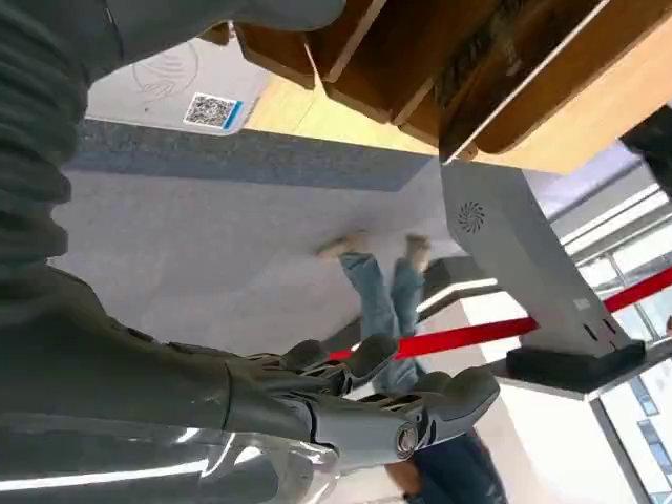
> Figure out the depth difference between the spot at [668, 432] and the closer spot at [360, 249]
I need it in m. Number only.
0.57
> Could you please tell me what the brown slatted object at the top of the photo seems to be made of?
It looks like wood.
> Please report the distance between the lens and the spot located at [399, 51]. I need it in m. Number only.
0.15
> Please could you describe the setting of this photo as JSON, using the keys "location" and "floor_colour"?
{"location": "indoors, in a room with large windows", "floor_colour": "grey"}
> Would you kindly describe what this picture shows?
A dark grey robotic hand reaches into a tilted view of an indoor space, with brown slatted pieces at the top, a red strap crossing the scene, and a blurry person in jeans in the background.
